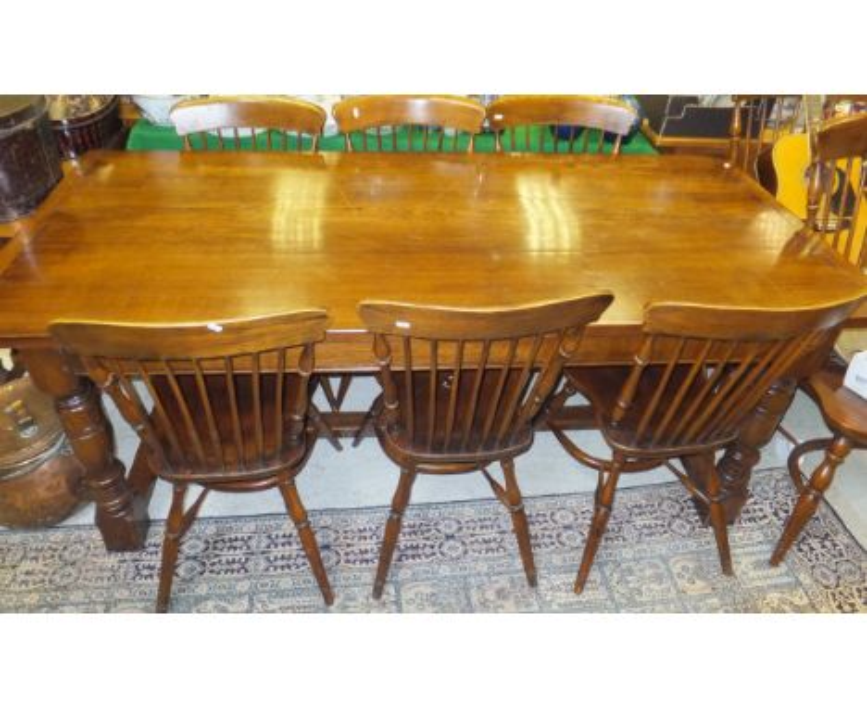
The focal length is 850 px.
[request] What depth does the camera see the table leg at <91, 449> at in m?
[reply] 1.89 m
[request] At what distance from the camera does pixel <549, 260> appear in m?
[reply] 1.86 m
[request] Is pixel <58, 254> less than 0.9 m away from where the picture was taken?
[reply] no
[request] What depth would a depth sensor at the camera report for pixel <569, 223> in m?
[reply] 1.99 m
